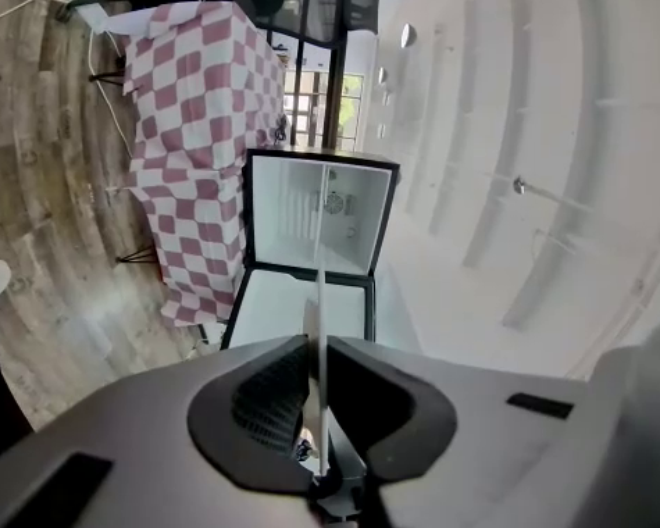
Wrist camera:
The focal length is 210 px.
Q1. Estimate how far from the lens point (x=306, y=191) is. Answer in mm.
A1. 790 millimetres

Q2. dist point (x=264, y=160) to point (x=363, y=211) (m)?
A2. 0.435 metres

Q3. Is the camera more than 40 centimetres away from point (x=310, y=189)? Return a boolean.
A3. True

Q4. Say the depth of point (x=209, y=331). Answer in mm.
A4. 1776 millimetres

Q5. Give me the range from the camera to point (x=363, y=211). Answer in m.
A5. 0.819 metres

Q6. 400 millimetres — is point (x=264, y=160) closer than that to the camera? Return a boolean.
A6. False

